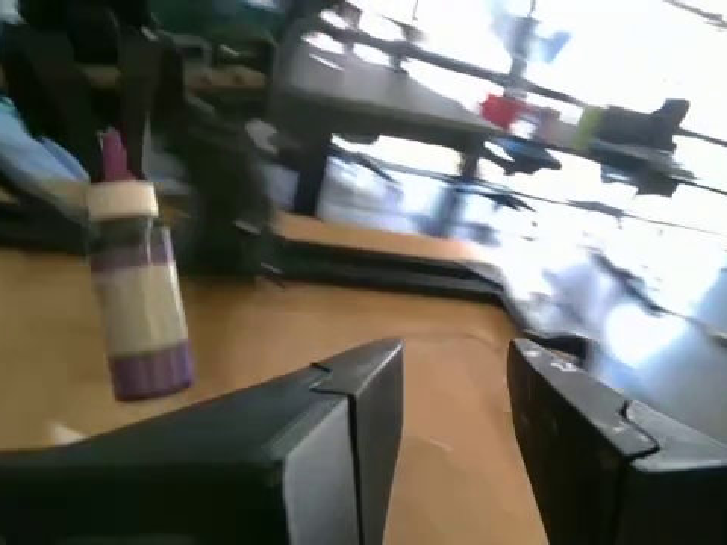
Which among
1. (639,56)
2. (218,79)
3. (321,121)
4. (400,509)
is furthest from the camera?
(639,56)

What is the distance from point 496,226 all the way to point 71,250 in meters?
2.87

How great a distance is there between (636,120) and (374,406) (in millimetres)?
2747

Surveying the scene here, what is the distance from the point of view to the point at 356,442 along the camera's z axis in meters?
0.07

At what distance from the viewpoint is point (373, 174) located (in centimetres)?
325.4

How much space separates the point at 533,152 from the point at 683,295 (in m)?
1.33

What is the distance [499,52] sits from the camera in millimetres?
3165

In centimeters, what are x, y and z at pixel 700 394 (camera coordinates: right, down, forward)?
(149.3, 54.2, 201.4)

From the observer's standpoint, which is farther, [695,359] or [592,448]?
[695,359]

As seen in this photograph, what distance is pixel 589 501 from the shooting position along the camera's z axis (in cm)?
6.4

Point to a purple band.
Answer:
[152, 373]

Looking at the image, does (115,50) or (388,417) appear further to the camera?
(115,50)

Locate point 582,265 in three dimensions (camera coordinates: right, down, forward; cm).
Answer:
(137.6, -4.4, 294.9)

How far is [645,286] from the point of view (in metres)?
2.87

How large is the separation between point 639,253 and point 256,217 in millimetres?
3299

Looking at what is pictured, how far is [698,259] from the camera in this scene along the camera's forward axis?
354.9cm

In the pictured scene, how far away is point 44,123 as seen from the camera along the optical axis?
26.1 centimetres

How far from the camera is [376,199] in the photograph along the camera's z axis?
2909mm
